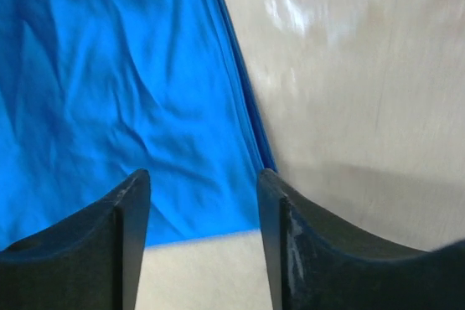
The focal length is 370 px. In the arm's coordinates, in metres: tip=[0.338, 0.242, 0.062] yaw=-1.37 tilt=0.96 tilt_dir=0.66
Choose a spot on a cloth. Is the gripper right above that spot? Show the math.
Cloth: at (78, 36)
Going straight down, the gripper lands at: (250, 163)
Error right in the image ≈ -0.124 m
Error up in the image ≈ 0.077 m
Image right, in the arm's axes = (cos(yaw), sin(yaw)) = (cos(-1.37), sin(-1.37)) = (0.199, -0.980)
Image up, in the arm's axes = (-sin(yaw), cos(yaw)) = (0.980, 0.199)
Move = error right × image right + error up × image up = -0.124 × (0.199, -0.980) + 0.077 × (0.980, 0.199) = (0.051, 0.137) m
Target = tip + move = (0.338, 0.242) + (0.051, 0.137) = (0.389, 0.379) m
Length of the move = √(0.051² + 0.137²) = 0.146 m
Lined up (within 0.02 m)? 0.146 ≥ 0.02, so no
